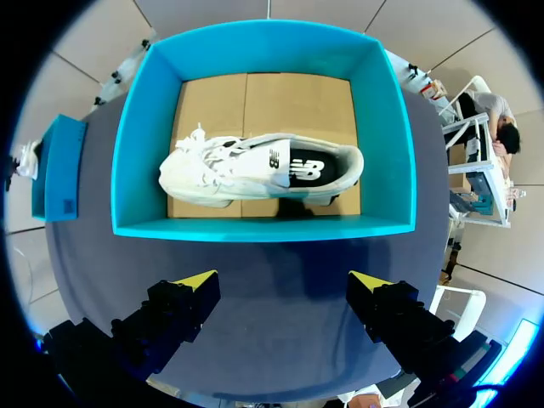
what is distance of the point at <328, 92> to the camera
29.0 cm
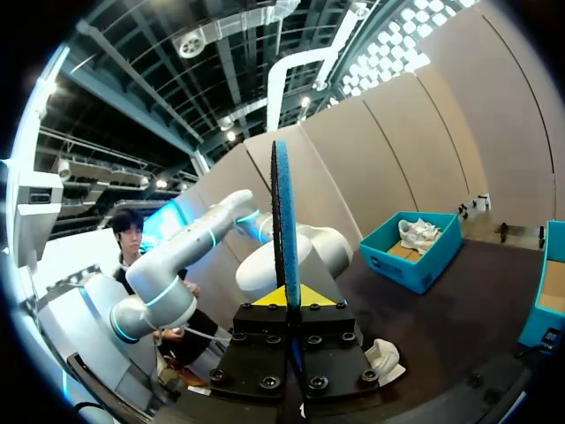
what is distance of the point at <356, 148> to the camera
188.5 cm
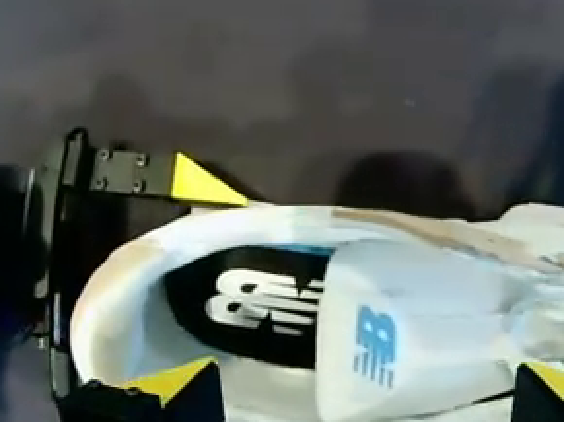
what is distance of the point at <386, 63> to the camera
20.8 cm
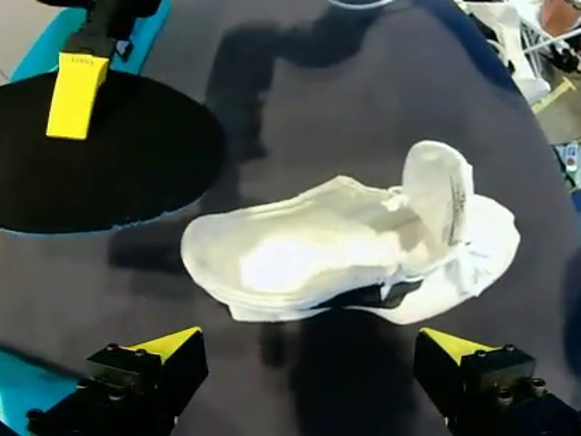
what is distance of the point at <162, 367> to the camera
7.3 cm
